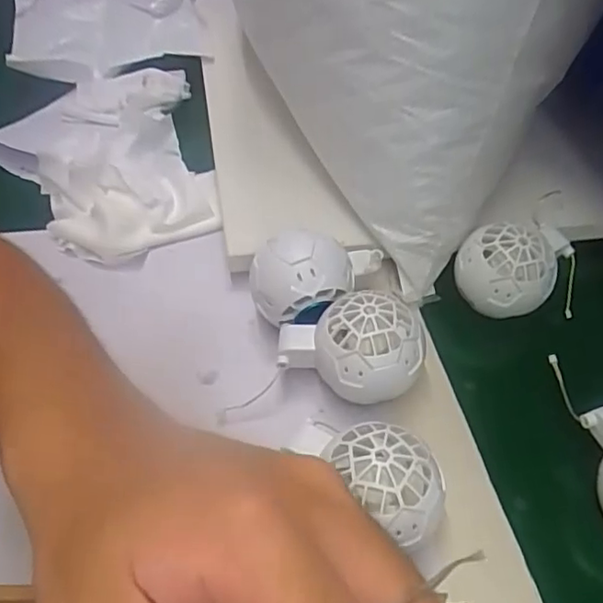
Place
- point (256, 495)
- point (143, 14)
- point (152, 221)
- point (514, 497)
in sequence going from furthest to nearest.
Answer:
point (143, 14) → point (152, 221) → point (514, 497) → point (256, 495)

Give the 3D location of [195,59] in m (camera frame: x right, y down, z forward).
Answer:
(-0.097, -0.221, 0.565)

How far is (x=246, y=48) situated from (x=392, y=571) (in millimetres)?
465

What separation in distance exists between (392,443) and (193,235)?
0.237 metres

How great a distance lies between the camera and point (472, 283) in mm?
388

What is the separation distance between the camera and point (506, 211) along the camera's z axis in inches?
16.32

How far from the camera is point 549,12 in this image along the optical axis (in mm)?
352

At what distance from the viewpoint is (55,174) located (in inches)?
17.86

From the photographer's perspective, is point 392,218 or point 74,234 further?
point 74,234

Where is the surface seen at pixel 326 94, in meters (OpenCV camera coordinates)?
(0.016, -0.134, 0.401)

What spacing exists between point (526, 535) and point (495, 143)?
230 millimetres

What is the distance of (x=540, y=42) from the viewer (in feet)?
1.175

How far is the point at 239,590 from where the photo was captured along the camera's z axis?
0.418 feet

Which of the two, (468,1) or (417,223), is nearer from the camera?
(468,1)

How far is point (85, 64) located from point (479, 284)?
0.416 meters

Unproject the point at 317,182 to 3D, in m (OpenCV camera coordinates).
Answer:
(0.012, -0.088, 0.456)

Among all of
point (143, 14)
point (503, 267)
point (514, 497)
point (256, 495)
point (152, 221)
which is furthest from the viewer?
point (143, 14)

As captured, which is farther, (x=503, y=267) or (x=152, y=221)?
(x=152, y=221)

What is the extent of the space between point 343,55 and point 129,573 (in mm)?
312

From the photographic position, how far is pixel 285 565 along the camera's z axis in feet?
0.416

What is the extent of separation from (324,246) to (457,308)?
0.365ft

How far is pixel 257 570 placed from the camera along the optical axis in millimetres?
126

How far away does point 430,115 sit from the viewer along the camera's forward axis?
1.185 feet
